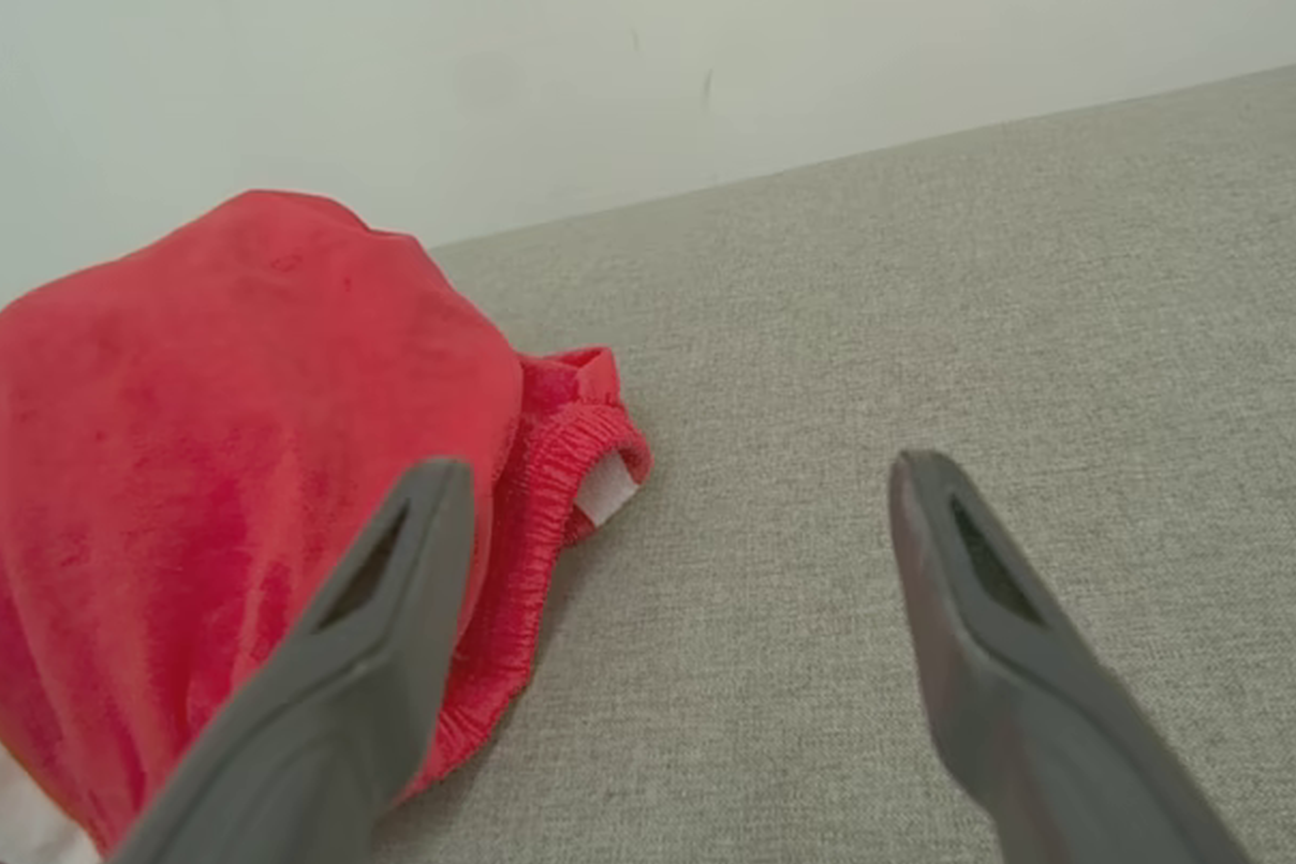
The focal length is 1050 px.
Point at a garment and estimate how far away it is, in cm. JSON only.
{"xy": [22, 605], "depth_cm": 19.6}
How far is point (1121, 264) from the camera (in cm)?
31.0
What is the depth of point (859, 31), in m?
0.575
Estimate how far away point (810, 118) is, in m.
0.607
